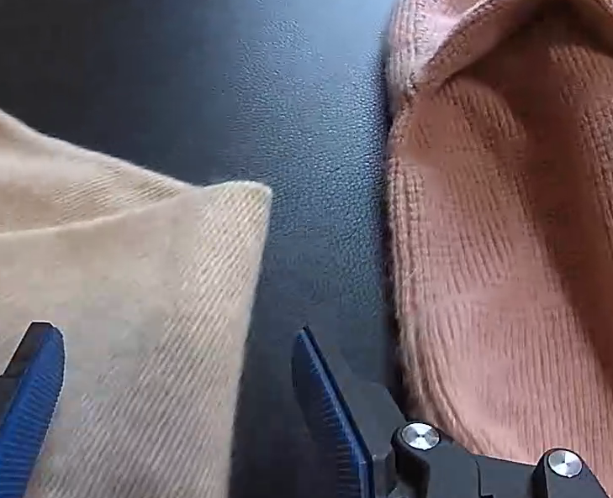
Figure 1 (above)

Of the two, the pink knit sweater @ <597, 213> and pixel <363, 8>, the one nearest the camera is the pink knit sweater @ <597, 213>.
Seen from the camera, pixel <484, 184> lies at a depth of nineteen centimetres.
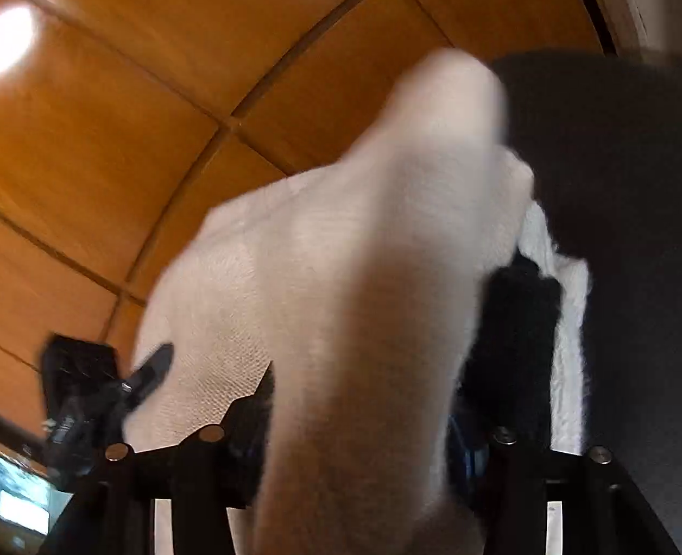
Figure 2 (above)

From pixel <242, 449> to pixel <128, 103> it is fifty-five centimetres.
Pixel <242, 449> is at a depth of eight centimetres.
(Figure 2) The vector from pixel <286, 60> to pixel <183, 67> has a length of sixteen centimetres.
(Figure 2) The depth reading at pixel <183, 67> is thirty-nine centimetres.
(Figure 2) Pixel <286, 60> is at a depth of forty-three centimetres.
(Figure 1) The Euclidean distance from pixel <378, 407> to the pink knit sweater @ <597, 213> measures twelve centimetres.
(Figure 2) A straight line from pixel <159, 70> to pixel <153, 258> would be thirty-four centimetres long.
